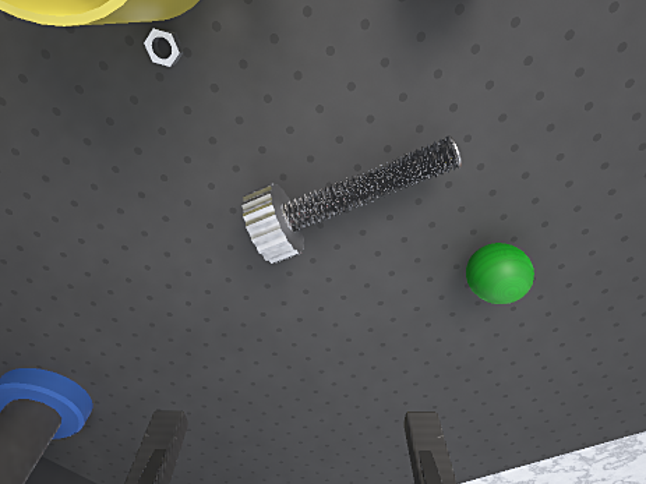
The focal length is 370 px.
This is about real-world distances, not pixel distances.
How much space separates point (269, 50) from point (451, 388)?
33.2 centimetres

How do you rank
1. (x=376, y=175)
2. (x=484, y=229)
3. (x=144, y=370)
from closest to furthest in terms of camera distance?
(x=376, y=175) → (x=484, y=229) → (x=144, y=370)

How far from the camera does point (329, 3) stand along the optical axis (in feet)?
0.64

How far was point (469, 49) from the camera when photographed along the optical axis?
206 mm

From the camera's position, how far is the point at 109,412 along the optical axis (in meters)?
0.38

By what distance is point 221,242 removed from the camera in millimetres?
270

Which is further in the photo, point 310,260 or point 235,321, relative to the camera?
point 235,321

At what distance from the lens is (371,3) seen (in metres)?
0.20

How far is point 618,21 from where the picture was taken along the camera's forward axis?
200 millimetres

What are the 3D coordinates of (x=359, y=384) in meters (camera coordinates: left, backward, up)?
(-0.035, -0.357, -0.139)

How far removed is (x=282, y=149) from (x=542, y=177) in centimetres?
17.1

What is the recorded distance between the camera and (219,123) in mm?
226

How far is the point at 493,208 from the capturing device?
0.26 metres

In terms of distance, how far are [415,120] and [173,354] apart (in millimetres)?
285

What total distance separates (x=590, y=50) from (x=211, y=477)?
1.811 feet

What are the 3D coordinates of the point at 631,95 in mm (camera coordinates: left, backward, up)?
(-179, -219, 85)

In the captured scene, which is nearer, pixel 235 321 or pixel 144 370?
pixel 235 321
